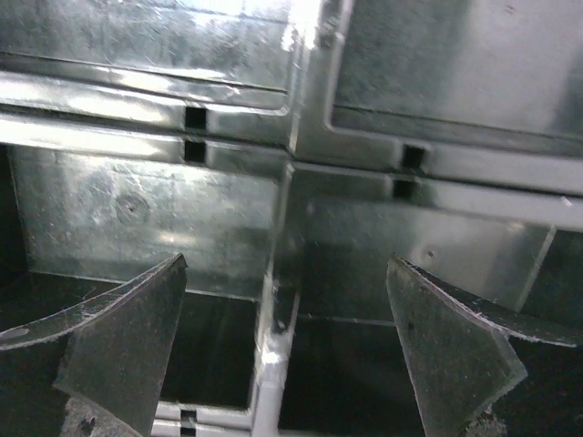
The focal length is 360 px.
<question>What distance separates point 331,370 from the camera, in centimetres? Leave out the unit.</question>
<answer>17.6</answer>
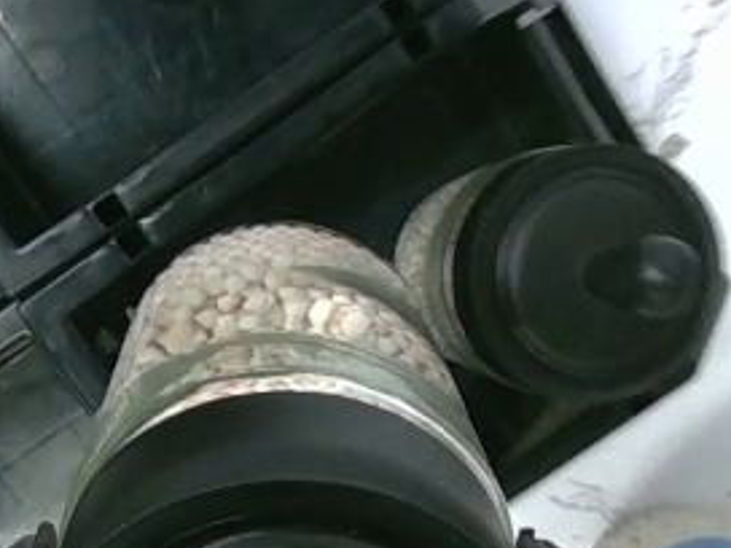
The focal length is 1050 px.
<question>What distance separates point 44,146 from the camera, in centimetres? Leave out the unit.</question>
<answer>34.4</answer>
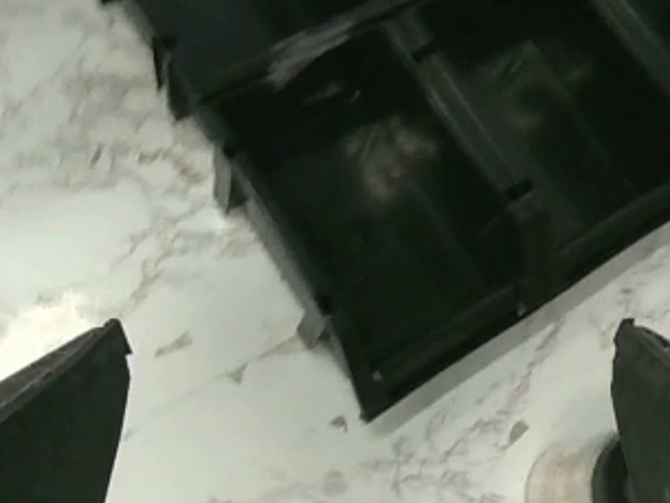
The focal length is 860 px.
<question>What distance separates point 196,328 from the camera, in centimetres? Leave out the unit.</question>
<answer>47.1</answer>
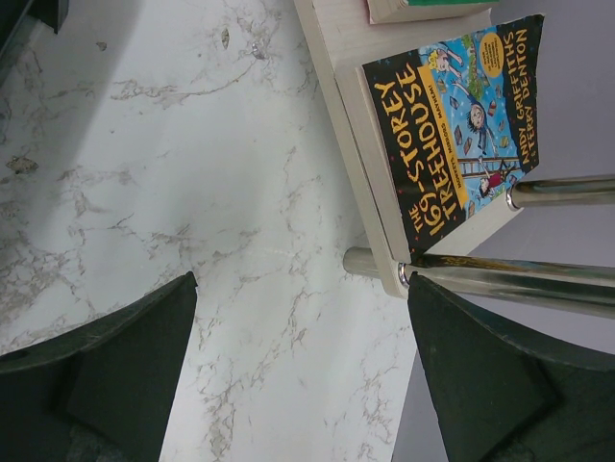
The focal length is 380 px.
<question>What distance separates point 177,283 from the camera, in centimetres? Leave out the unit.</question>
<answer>13.3</answer>
